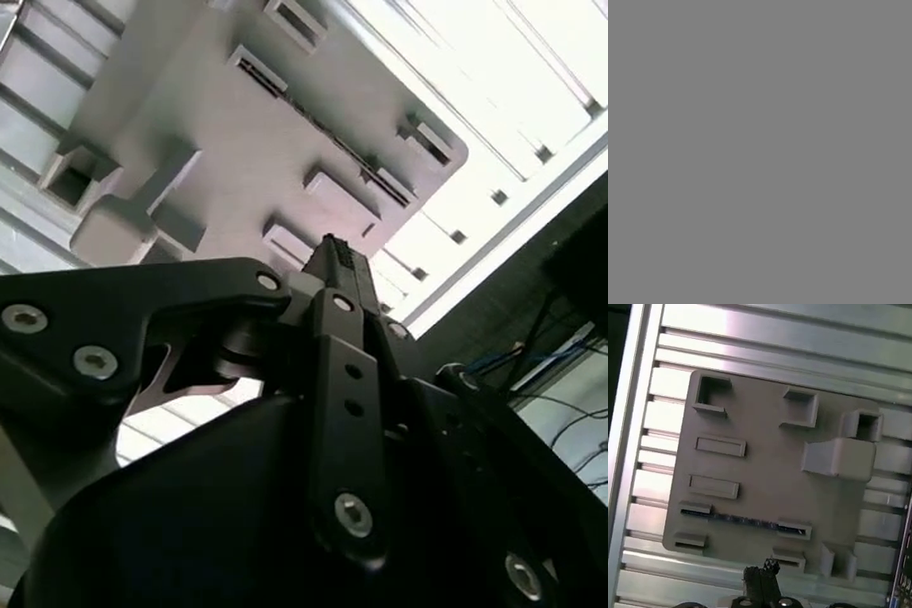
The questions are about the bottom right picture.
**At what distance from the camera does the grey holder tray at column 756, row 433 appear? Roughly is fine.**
I'd say 36 cm.

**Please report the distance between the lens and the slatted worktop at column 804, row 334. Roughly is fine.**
36 cm from the camera.

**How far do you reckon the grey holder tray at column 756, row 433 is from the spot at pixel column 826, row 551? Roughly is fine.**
About 15 cm apart.

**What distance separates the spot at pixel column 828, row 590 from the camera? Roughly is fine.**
37 cm or so.

